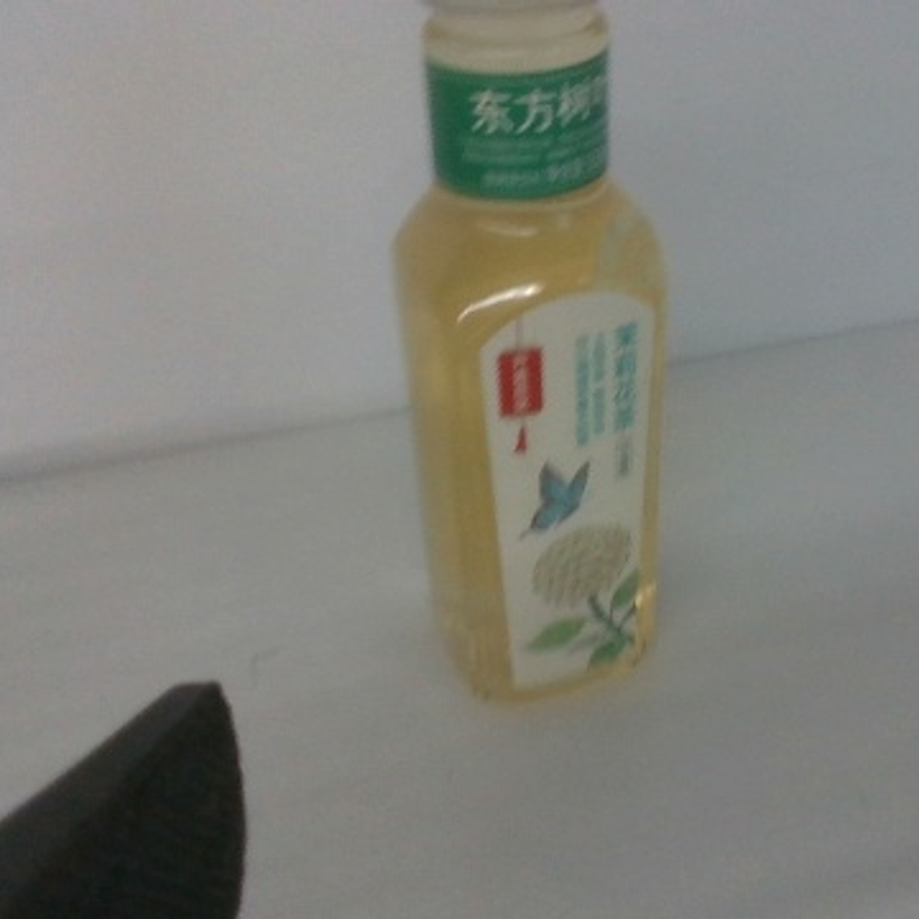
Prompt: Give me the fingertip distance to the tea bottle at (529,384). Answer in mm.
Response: 151 millimeters

